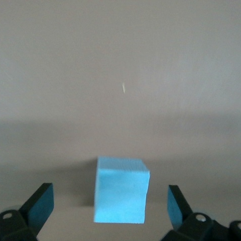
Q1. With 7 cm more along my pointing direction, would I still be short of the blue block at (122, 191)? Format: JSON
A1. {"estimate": false}

